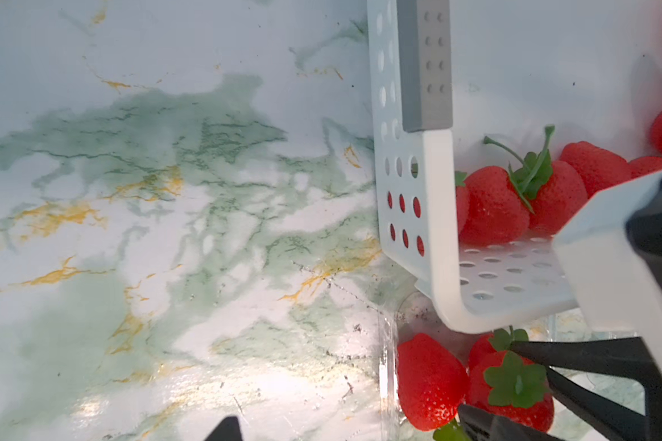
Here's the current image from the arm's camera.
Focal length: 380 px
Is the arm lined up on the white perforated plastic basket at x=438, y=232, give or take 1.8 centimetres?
No
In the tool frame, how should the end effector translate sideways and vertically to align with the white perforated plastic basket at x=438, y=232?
2.6 centimetres right, 3.0 centimetres up
